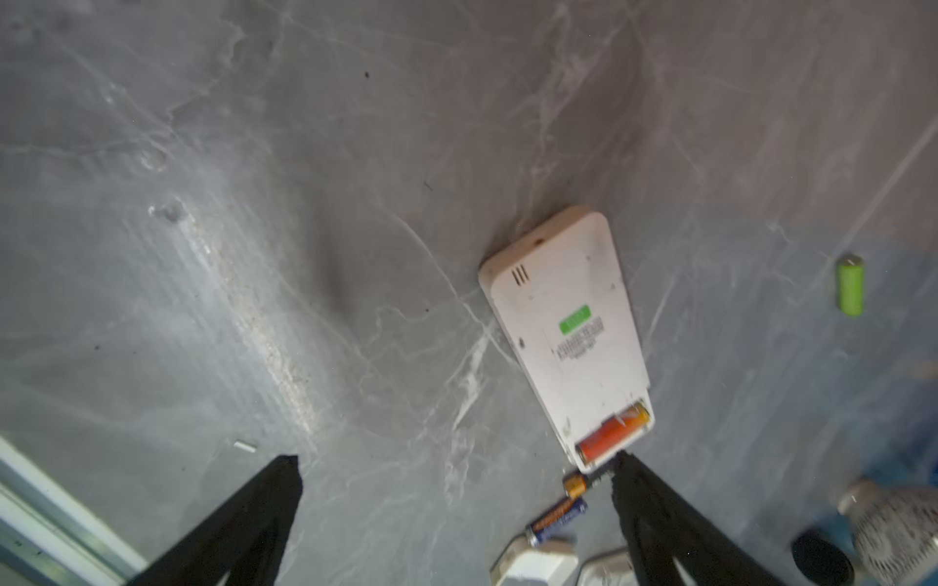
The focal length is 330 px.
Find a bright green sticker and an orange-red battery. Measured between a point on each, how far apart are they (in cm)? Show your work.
Bright green sticker: at (581, 314), depth ≈ 14.5 cm
Orange-red battery: at (627, 422), depth ≈ 18.6 cm
Gap in the image plane ≈ 7.3 cm
Depth gap = 18.6 - 14.5 = 4.1 cm
Straight-line distance = √(gap in the image plane² + depth gap²) = √(7.3² + 4.1²) = 8.4 cm
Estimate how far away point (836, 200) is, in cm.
18.9
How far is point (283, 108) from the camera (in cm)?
10.3
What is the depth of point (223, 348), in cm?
12.3
